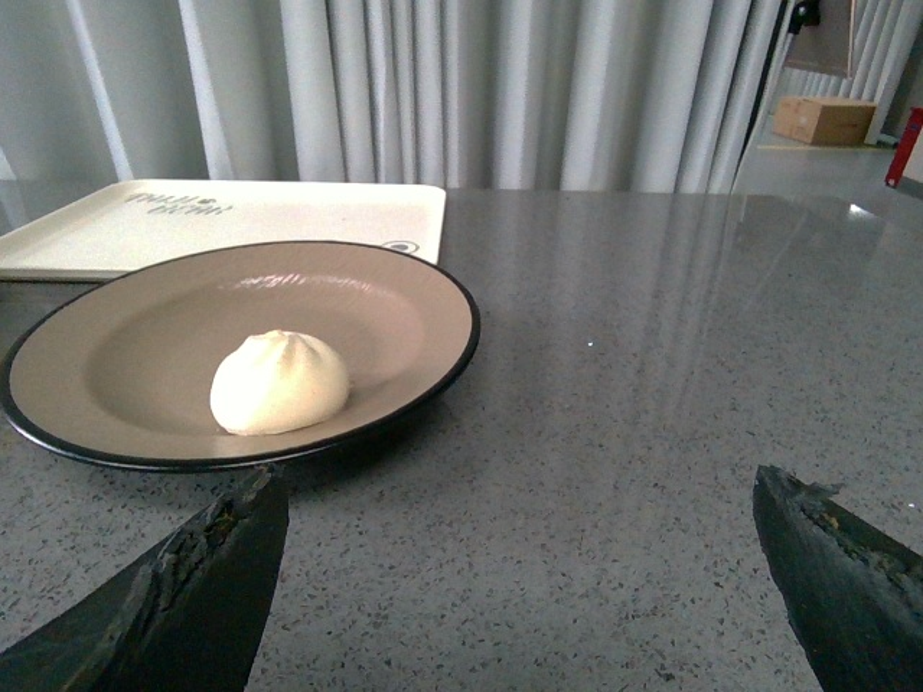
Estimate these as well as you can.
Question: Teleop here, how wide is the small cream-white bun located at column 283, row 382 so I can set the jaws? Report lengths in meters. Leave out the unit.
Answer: 0.056

